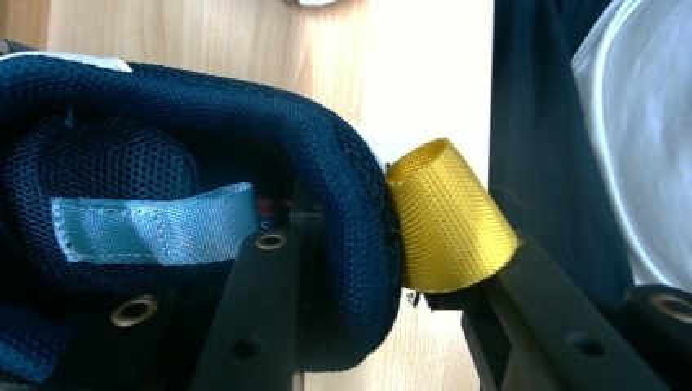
The estimated depth of the point at [111, 359] from the camera is 5.1 cm.
The depth of the point at [129, 20] is 24.8 cm.
Seen from the camera, the point at [126, 300] lies at a depth of 6.2 cm.
From the lens, the point at [516, 194] is about 26.8 cm away.
The depth of the point at [157, 292] is 6.4 cm.
